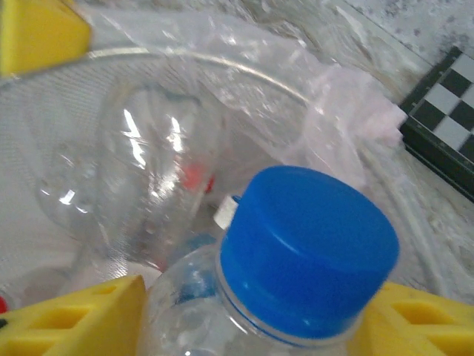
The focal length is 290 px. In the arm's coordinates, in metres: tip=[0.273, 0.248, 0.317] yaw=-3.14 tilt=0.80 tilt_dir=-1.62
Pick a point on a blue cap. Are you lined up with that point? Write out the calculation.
Blue cap: pixel (309, 248)
Going straight down, the gripper lands at: (241, 287)
Error right in the image ≈ 0.011 m
Error up in the image ≈ 0.007 m
Image right, in the arm's axes = (cos(yaw), sin(yaw)) = (cos(-3.14), sin(-3.14)) = (-1.000, -0.002)
Image up, in the arm's axes = (-sin(yaw), cos(yaw)) = (0.002, -1.000)
Move = error right × image right + error up × image up = 0.011 × (-1.000, -0.002) + 0.007 × (0.002, -1.000) = (-0.011, -0.007) m
Target = tip + move = (0.273, 0.248) + (-0.011, -0.007) = (0.262, 0.241) m
Distance to move = √((-0.011)² + (-0.007)²) = 0.013 m
Lined up (within 0.02 m)? 0.013 < 0.02, so yes
